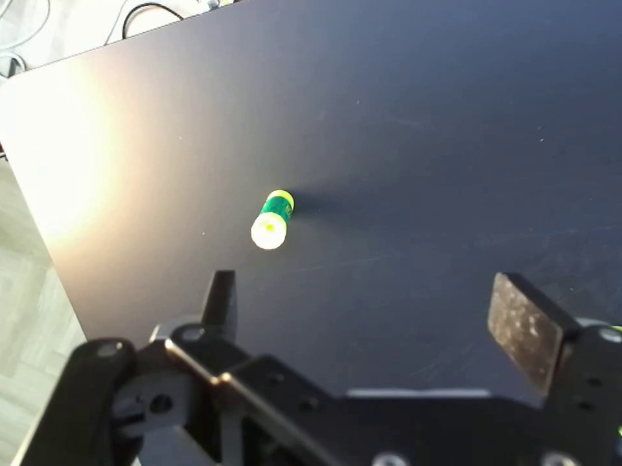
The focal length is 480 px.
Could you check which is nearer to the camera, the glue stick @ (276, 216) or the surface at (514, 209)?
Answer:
The nearer to the camera, of the glue stick @ (276, 216) and the surface at (514, 209), is the glue stick @ (276, 216).
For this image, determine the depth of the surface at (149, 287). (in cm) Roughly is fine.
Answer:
By my estimate, the surface at (149, 287) is 58 centimeters from the camera.
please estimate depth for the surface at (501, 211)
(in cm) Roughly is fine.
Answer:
The surface at (501, 211) is at a depth of 53 centimeters.
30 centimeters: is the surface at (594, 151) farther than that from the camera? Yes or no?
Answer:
Yes
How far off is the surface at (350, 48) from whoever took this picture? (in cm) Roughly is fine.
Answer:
Measured from the camera, the surface at (350, 48) is 49 centimeters away.
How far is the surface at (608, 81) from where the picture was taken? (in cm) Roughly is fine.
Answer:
Along the camera's viewing axis, the surface at (608, 81) is 49 centimeters out.
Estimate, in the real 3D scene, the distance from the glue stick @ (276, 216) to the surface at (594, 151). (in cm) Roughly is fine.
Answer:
distance from the glue stick @ (276, 216) to the surface at (594, 151) is roughly 34 centimeters
